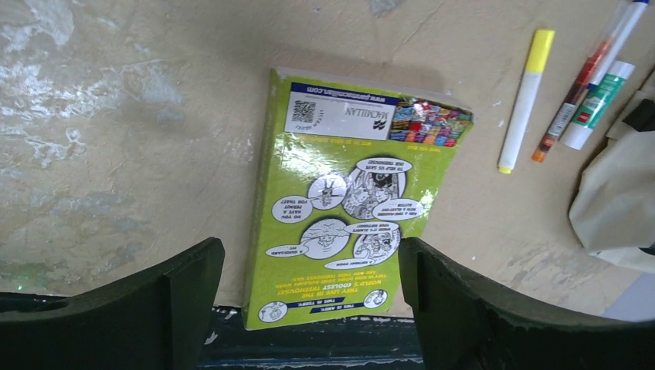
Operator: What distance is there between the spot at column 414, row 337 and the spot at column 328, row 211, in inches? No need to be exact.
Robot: 11 inches or so.
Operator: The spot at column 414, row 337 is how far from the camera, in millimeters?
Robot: Somewhere near 413 millimeters.
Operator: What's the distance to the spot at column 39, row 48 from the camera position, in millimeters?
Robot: Roughly 148 millimeters.
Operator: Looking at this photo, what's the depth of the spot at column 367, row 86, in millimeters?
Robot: 192 millimeters or so.
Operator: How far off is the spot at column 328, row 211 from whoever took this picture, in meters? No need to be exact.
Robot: The camera is 0.23 meters from the spot at column 328, row 211.
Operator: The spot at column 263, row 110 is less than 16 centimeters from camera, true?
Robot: No.
